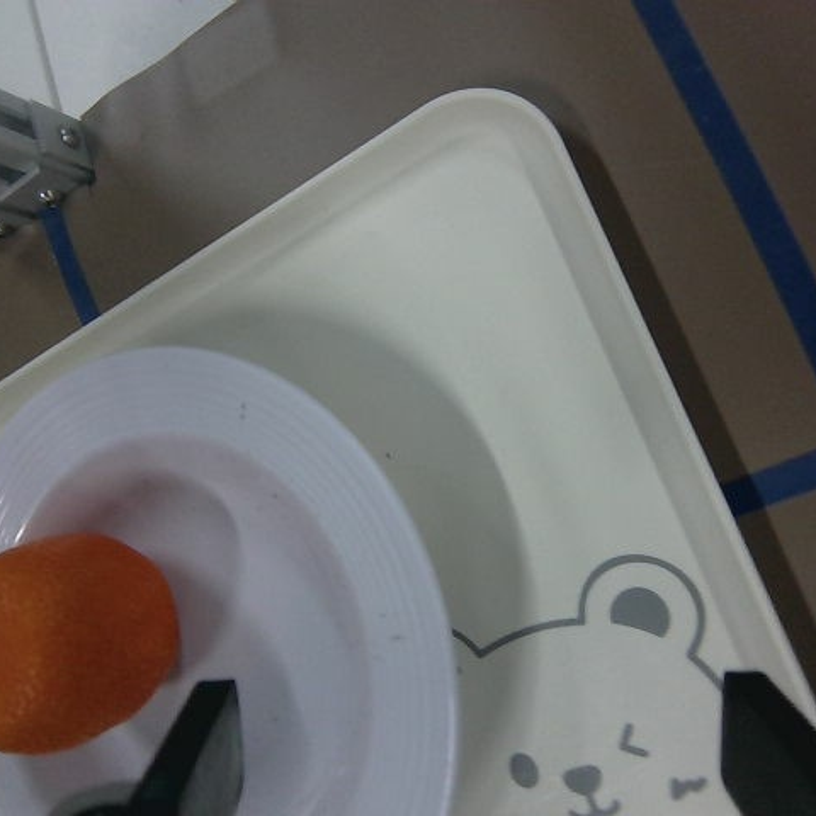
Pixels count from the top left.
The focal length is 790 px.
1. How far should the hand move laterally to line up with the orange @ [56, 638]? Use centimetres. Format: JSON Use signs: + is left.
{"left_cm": 12.3}
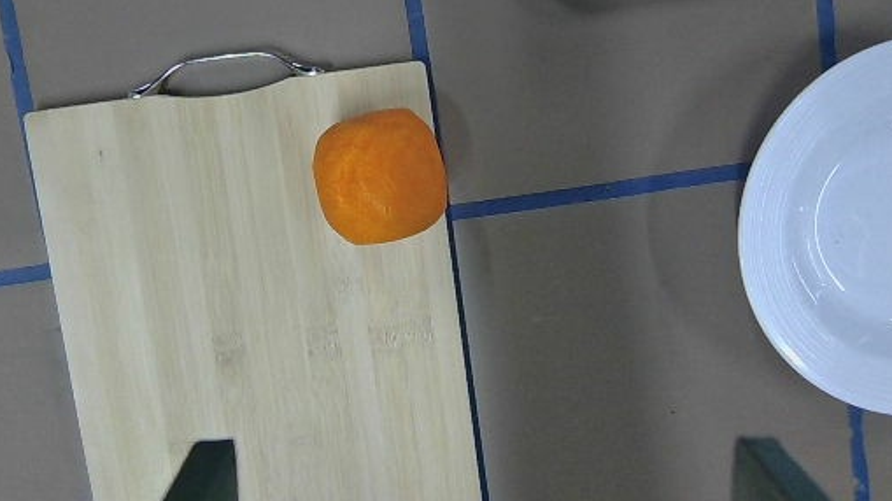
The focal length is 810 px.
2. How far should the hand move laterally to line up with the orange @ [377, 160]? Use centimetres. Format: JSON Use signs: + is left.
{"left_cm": 3.3}
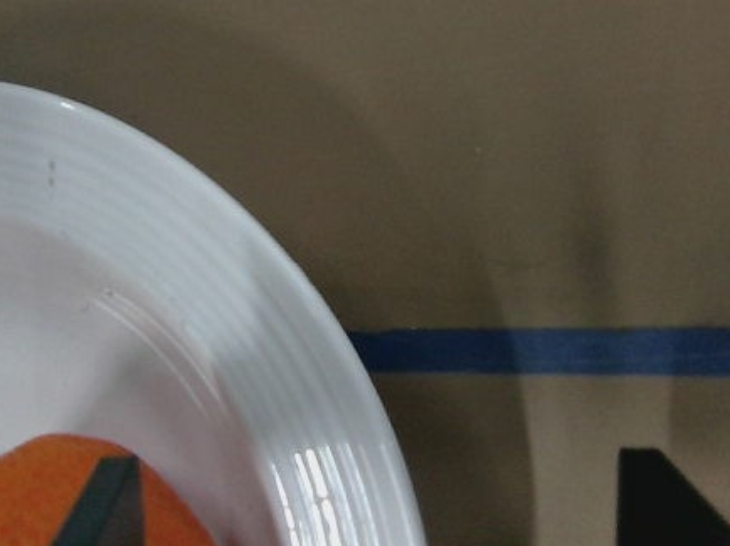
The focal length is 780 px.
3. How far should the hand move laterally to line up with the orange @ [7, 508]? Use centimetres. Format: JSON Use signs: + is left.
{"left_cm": 7.4}
